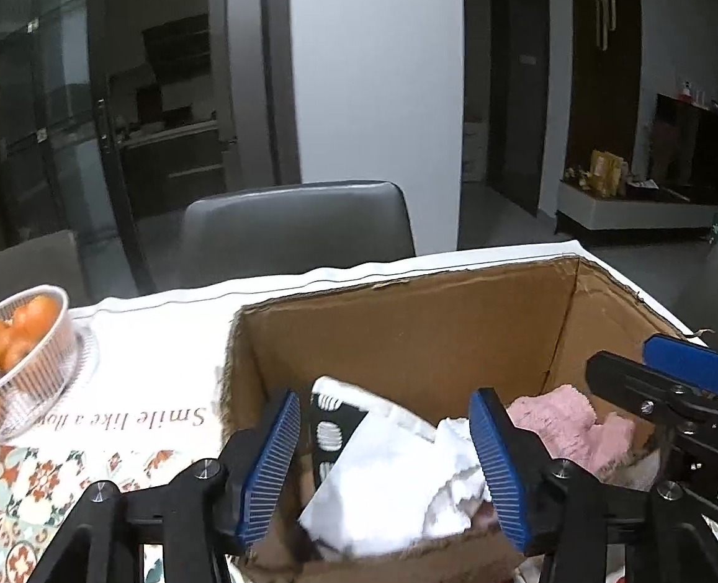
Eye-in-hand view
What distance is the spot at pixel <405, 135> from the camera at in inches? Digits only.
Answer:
49.0
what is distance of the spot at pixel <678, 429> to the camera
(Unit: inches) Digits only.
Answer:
2.9
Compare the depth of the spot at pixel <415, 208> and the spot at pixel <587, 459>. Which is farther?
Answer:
spot at pixel <415, 208>
